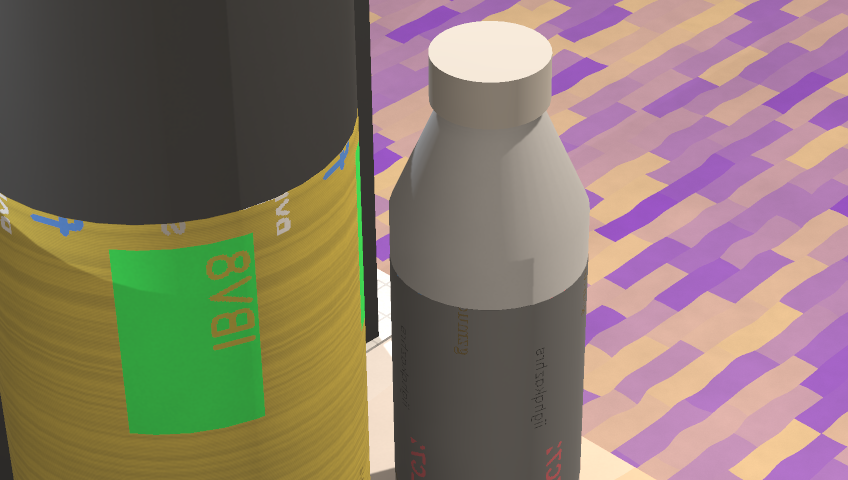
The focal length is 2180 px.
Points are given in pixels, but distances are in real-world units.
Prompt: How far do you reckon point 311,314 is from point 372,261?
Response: Best guess: 6.8 inches.

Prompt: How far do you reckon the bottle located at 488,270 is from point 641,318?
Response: Best guess: 46.5 inches.

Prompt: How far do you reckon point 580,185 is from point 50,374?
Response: Best guess: 5.7 inches.

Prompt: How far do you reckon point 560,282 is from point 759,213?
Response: Best guess: 51.2 inches.

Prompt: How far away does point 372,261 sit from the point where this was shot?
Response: Looks like 25.8 inches.

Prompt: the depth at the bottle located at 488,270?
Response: About 20.9 inches from the camera.

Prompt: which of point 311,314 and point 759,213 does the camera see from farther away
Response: Point 759,213 lies farther out.

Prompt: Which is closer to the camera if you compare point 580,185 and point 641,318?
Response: It looks like point 580,185 is nearer.

